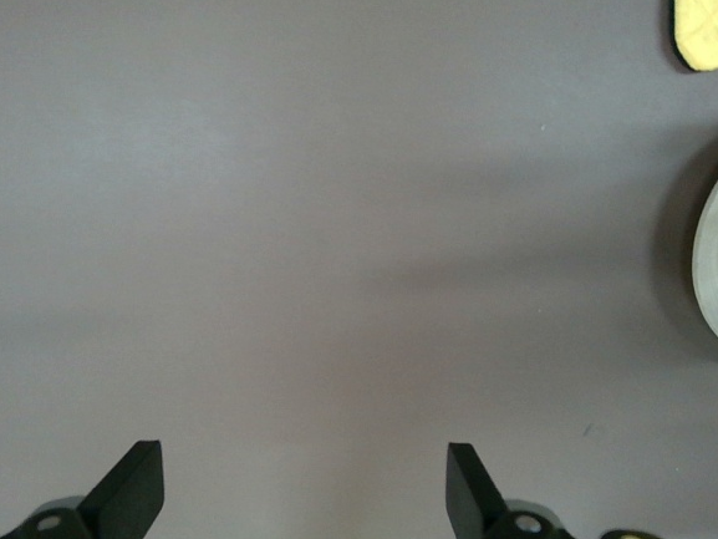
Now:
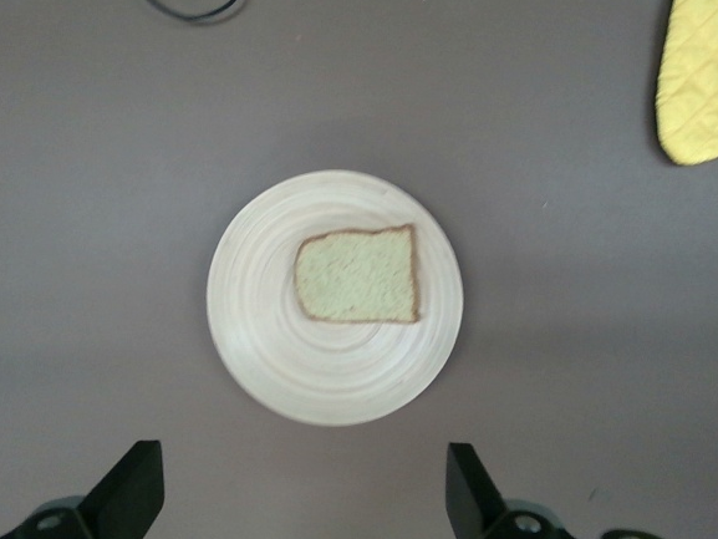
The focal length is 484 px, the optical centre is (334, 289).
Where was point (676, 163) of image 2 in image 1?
[693, 69]
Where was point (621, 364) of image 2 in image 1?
[621, 297]
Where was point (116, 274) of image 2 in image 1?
[60, 233]
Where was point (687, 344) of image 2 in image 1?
[690, 272]
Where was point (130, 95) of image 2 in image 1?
[43, 11]
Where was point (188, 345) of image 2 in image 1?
[153, 307]
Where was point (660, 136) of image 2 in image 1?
[676, 37]
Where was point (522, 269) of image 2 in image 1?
[517, 201]
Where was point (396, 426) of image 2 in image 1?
[386, 376]
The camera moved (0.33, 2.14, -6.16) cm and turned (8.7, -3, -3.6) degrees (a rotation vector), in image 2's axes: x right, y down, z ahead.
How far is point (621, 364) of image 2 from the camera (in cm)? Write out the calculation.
Match in image 1: (621, 297)
Lens distortion: small
With the camera's turn undone = (621, 297) rotated by (-8.7, 3, 3.6) degrees = (658, 393)
Disparity in x = 658 − 621 = 37 px
Pixels from centre = 658 − 334 = 324 px
Depth = (focal length × move right − pixels from centre × move ahead) ÷ disparity = (484 × 0.33 − 324 × (-6.16)) ÷ 37 = (159.72 − (-1995.84)) ÷ 37 = 2155.56 ÷ 37 = 58.3 cm
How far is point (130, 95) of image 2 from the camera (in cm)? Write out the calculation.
Match in image 1: (43, 11)
Lens distortion: small
With the camera's turn undone = (43, 11) rotated by (-8.7, 3, 3.6) degrees = (109, 93)
Disparity in x = 109 − 130 = -21 px
Pixels from centre = 109 − 334 = -225 px
Depth = (focal length × move right − pixels from centre × move ahead) ÷ disparity = (484 × 0.33 − (-225) × (-6.16)) ÷ (-21) = (159.72 − 1386) ÷ (-21) = -1226.28 ÷ (-21) = 58.4 cm
